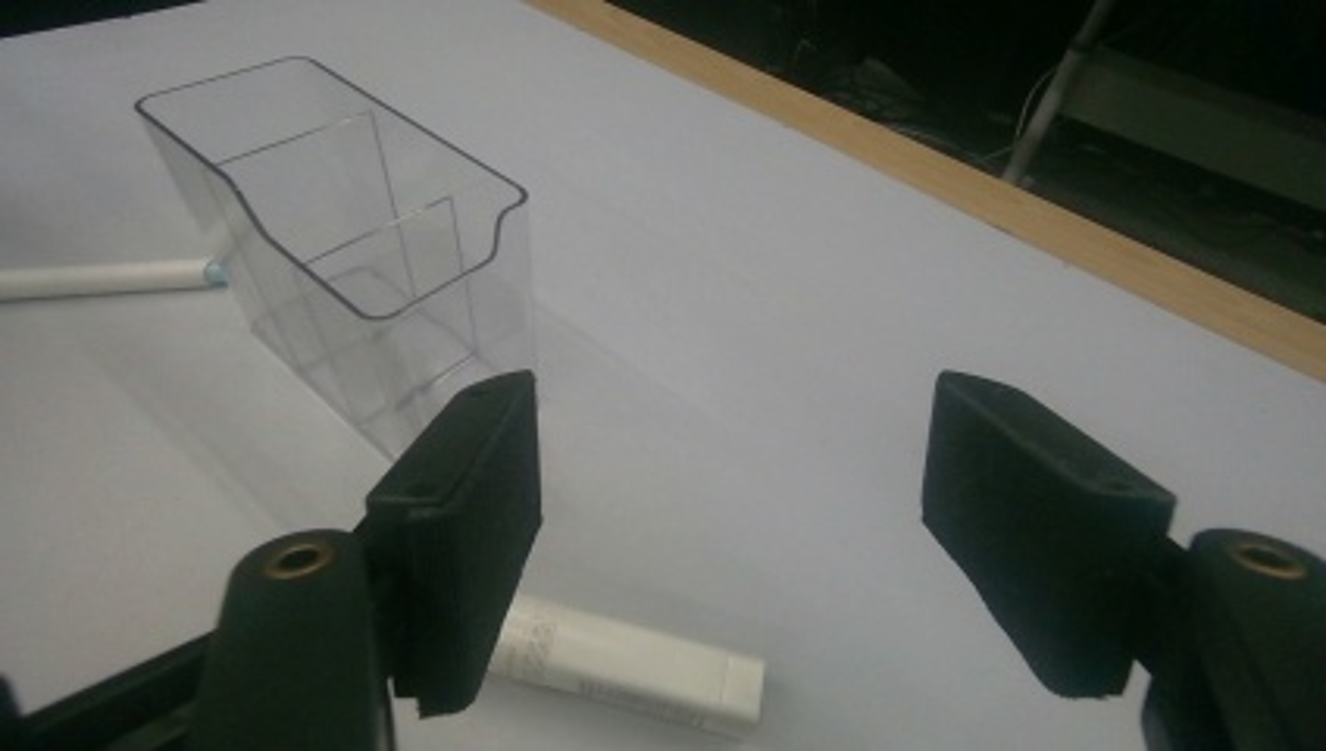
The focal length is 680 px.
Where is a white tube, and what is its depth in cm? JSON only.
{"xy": [602, 658], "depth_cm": 19.4}
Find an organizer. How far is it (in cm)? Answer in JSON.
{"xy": [292, 195], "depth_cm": 23.7}
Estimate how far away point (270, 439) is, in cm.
25.8
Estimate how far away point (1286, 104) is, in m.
1.477
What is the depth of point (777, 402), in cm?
29.8
